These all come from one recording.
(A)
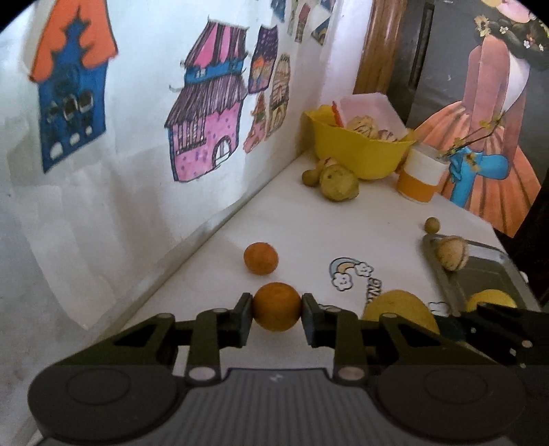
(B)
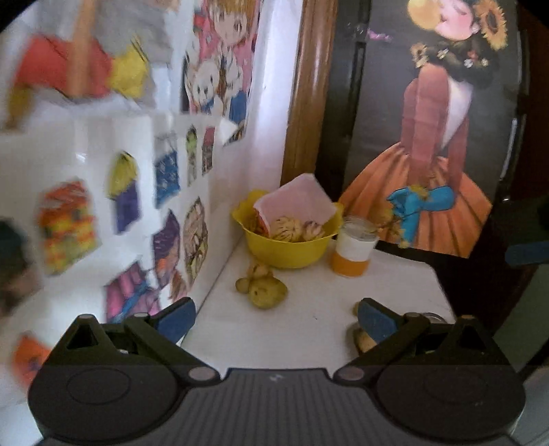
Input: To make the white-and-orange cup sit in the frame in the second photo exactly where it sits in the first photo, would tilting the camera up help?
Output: no
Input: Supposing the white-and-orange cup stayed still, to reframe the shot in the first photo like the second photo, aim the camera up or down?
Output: up
